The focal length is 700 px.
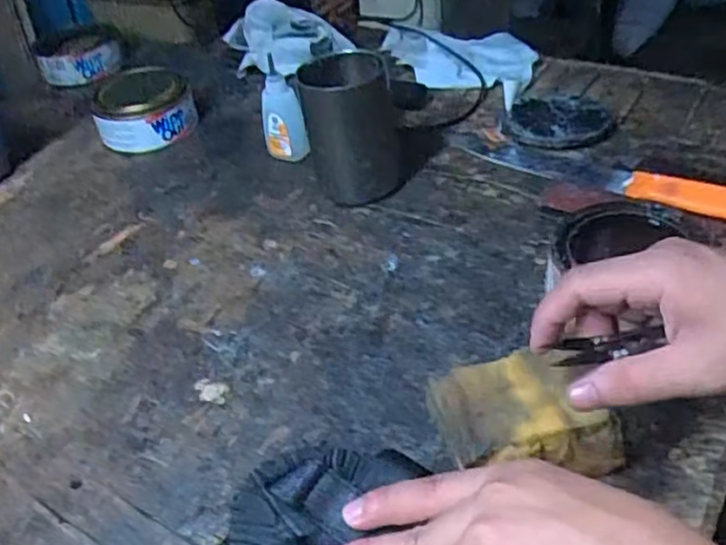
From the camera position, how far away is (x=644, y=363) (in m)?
0.322

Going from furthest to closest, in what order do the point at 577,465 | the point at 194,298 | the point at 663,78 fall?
1. the point at 663,78
2. the point at 194,298
3. the point at 577,465

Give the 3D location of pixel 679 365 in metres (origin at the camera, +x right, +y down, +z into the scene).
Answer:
(0.143, 0.042, 0.315)

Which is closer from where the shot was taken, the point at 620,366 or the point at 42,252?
the point at 620,366

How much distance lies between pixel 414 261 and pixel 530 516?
282 millimetres

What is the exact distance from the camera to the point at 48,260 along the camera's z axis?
568 mm

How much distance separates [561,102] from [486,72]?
100 mm

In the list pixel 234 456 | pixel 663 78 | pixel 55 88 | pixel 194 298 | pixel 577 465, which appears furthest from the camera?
pixel 55 88

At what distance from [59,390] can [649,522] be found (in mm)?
378

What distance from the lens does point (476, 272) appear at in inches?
20.53

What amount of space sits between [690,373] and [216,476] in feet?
0.873

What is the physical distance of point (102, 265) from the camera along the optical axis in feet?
1.839

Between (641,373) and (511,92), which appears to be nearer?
(641,373)

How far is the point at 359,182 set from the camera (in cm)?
58.2

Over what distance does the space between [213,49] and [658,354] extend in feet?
2.079

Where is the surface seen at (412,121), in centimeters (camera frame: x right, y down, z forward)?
(4.8, -14.4, 66.8)

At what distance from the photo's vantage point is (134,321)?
0.514m

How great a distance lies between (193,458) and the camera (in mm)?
426

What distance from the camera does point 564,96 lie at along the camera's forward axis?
665 millimetres

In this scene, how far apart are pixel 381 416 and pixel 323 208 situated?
8.56 inches

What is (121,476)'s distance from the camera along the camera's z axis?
1.377ft

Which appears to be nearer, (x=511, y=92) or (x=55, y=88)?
(x=511, y=92)

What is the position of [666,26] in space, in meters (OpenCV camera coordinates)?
(0.973, -0.789, 2.234)
